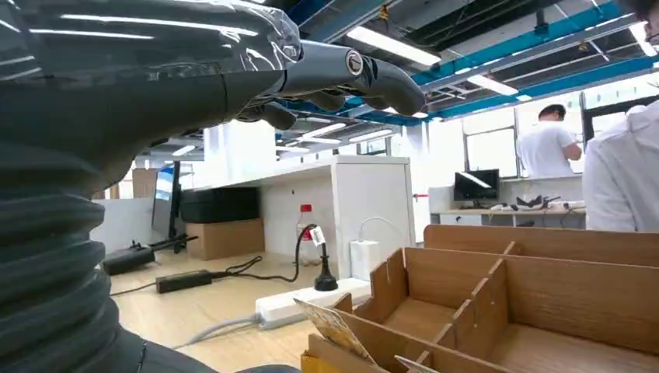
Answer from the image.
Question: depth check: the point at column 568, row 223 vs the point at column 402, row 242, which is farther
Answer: the point at column 568, row 223

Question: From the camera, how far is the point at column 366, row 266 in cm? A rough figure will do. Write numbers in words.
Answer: fifty-five centimetres

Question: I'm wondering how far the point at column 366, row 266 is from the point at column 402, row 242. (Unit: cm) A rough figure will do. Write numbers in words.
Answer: sixteen centimetres

